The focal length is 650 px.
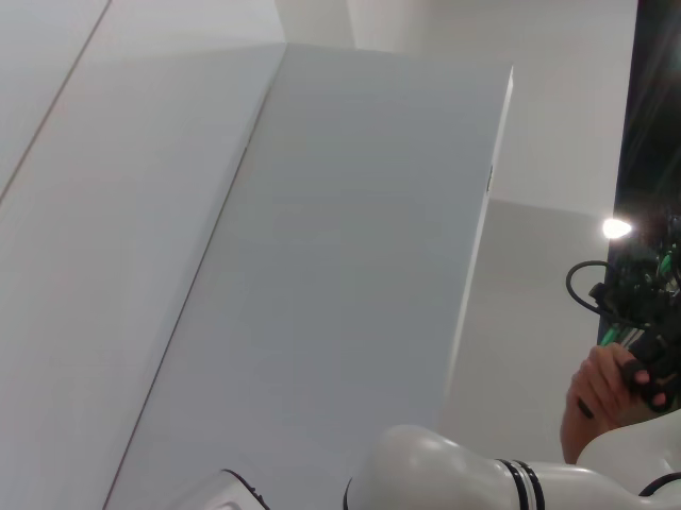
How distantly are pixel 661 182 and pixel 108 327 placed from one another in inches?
191.60

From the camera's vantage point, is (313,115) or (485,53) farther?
(485,53)

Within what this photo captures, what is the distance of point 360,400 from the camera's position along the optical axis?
862 mm

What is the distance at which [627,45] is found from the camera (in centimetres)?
236.8

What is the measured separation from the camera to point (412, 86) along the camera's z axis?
1.080m

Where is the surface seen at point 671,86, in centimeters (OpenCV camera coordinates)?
(208.6, -106.0, 403.5)

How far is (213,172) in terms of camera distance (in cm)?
97.8

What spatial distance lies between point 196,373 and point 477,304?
1.354 m

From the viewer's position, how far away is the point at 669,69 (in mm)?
3936

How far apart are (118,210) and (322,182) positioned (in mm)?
351

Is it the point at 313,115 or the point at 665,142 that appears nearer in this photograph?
the point at 313,115

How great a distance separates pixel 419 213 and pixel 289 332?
0.264 m

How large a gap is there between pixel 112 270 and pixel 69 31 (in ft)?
0.888

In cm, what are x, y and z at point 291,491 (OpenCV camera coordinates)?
(-5.4, 29.5, 82.2)

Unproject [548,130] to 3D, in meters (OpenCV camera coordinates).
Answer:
(0.754, -0.450, 2.291)

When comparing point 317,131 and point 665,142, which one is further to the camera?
point 665,142

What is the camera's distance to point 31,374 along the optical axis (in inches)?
26.15

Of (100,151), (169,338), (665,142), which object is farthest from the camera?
(665,142)

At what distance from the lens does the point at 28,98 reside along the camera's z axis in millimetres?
602

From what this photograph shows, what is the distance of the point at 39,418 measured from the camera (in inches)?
27.05

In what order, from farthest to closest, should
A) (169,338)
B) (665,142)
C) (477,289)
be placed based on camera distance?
(665,142), (477,289), (169,338)

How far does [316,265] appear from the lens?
95.6cm

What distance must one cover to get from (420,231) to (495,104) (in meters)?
0.258
